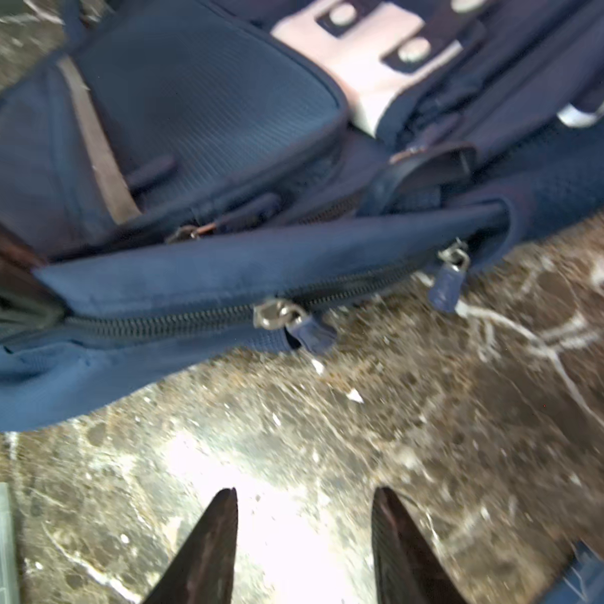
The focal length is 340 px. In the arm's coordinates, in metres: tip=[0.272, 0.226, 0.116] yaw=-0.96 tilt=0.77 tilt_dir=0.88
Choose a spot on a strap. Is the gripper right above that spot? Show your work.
Strap: pixel (111, 183)
Going straight down, the gripper lands at: (347, 457)
Error right in the picture: about -0.129 m
Error up in the picture: about 0.144 m
Picture right, in the arm's axes = (cos(yaw), sin(yaw)) = (cos(-0.96), sin(-0.96)) = (0.574, -0.819)
Picture up, in the arm's axes = (-sin(yaw), cos(yaw)) = (0.819, 0.574)
Move = error right * picture right + error up * picture up = -0.129 * (0.574, -0.819) + 0.144 * (0.819, 0.574) = (0.044, 0.188) m
Goal = tip + move = (0.272, 0.226) + (0.044, 0.188) = (0.316, 0.414) m
Length of the move = sqrt(0.044^2 + 0.188^2) = 0.193 m
Lined up (within 0.02 m)? 0.193 >= 0.02, so no
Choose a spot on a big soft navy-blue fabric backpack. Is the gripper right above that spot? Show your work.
Big soft navy-blue fabric backpack: pixel (242, 158)
Going straight down, the gripper lands at: (347, 457)
Error right in the picture: about -0.049 m
Error up in the picture: about 0.153 m
Picture right, in the arm's axes = (cos(yaw), sin(yaw)) = (cos(-0.96), sin(-0.96)) = (0.574, -0.819)
Picture up, in the arm's axes = (-sin(yaw), cos(yaw)) = (0.819, 0.574)
Move = error right * picture right + error up * picture up = -0.049 * (0.574, -0.819) + 0.153 * (0.819, 0.574) = (0.097, 0.128) m
Goal = tip + move = (0.272, 0.226) + (0.097, 0.128) = (0.369, 0.354) m
Length of the move = sqrt(0.097^2 + 0.128^2) = 0.161 m
Lined up (within 0.02 m)? 0.161 >= 0.02, so no
